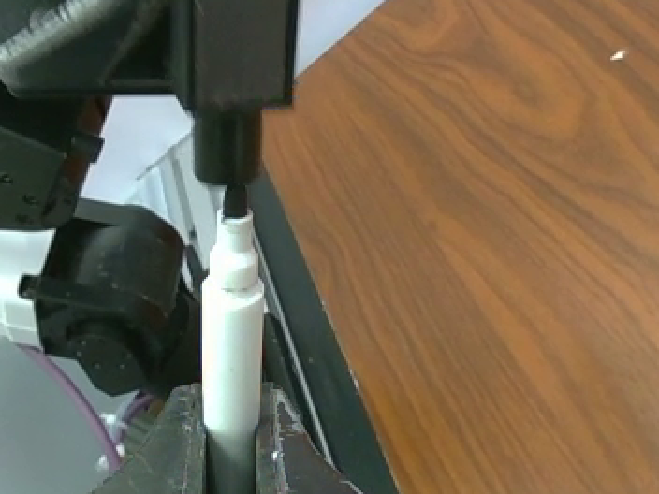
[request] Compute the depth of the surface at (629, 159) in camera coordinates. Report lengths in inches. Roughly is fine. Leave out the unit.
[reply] 15
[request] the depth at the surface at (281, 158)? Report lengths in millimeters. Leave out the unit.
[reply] 585
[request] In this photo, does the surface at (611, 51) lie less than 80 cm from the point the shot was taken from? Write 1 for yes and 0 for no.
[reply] 1
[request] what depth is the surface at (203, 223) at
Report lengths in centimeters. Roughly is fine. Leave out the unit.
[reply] 59
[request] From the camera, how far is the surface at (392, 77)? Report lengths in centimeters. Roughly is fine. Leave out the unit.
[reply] 56
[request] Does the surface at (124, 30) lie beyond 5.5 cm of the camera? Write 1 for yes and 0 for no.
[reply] 1
